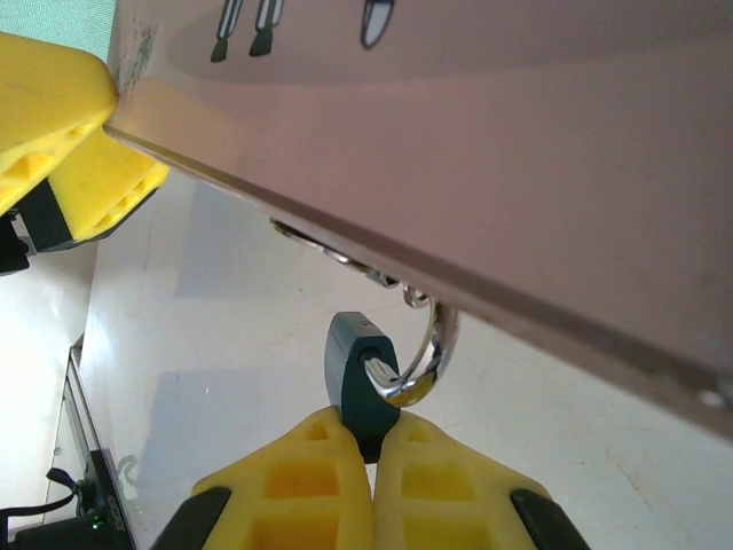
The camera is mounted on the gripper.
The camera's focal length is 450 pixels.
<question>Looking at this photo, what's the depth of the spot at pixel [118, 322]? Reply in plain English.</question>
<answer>0.438 metres or so.</answer>
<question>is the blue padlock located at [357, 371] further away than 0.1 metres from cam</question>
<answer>No</answer>
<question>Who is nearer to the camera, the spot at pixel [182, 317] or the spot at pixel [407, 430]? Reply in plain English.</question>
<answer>The spot at pixel [407, 430].</answer>
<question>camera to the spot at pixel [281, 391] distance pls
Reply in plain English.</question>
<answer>The camera is 0.203 metres from the spot at pixel [281, 391].</answer>
